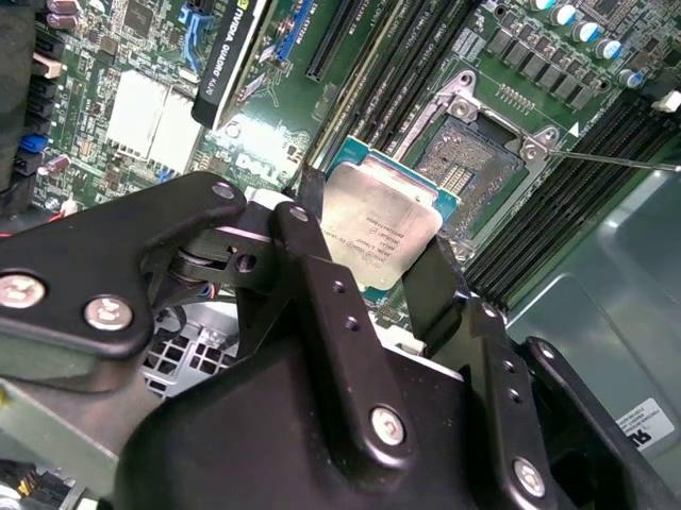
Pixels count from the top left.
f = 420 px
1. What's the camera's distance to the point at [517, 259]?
26.3 centimeters
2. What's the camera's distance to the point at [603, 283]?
23.3 centimeters
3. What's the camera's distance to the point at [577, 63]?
20.4 centimeters
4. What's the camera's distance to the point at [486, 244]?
26.1 centimeters
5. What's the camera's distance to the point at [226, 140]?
23.4 centimeters
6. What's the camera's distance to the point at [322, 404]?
6.8 centimeters
